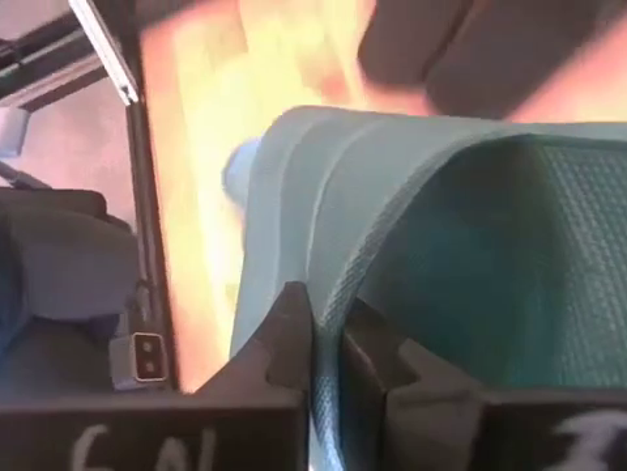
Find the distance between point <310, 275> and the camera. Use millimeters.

99

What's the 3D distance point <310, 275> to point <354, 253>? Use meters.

0.019

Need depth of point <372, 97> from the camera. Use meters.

0.423

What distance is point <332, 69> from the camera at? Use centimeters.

44.4

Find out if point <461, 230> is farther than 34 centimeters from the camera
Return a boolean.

False

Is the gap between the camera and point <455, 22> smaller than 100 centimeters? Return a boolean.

True

